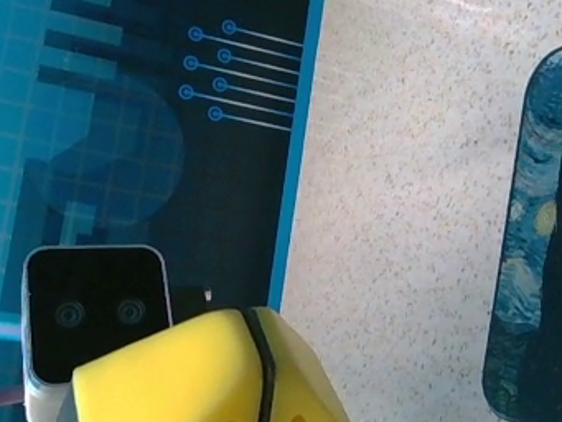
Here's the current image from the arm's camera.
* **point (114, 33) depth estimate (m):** 0.753
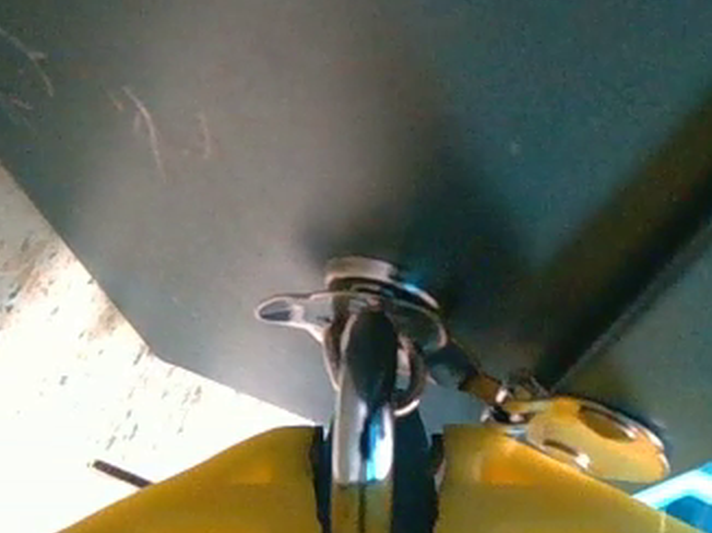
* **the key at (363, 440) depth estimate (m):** 0.071
